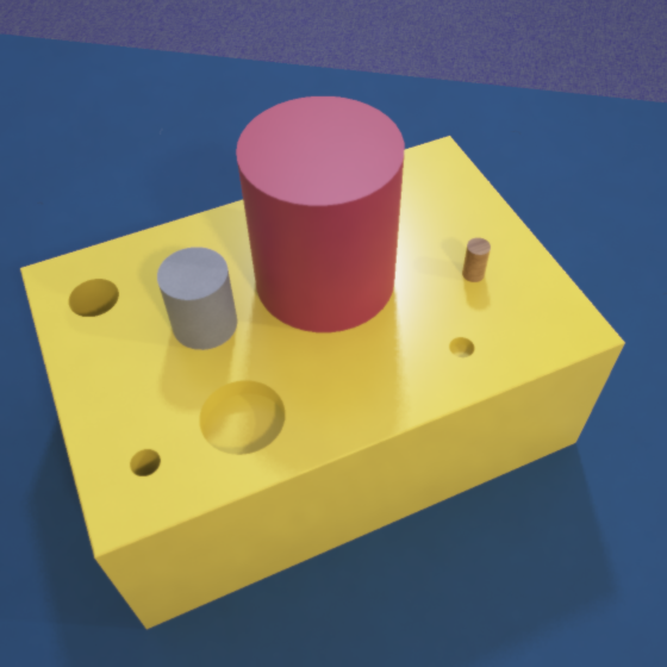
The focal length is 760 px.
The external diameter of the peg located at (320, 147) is 52 mm.
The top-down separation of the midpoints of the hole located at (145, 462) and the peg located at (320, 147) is 95 mm.
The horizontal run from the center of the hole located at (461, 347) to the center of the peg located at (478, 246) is 35 mm.
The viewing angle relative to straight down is 37°.
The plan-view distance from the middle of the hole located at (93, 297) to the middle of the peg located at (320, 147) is 86 mm.
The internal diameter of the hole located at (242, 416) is 28 mm.
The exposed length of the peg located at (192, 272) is 27 mm.
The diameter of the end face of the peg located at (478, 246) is 9 mm.
